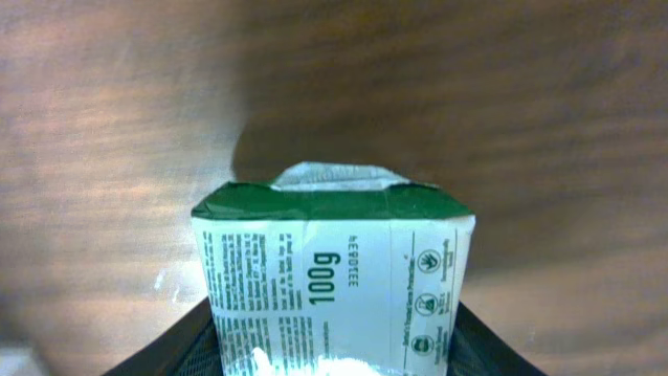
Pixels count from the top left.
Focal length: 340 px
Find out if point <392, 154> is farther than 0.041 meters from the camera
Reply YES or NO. YES
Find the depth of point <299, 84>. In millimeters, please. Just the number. 80
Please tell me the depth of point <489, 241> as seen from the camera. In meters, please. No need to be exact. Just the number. 0.10
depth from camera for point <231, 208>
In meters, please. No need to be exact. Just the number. 0.07
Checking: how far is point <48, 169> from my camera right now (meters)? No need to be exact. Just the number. 0.09
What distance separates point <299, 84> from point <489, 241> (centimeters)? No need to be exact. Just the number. 7
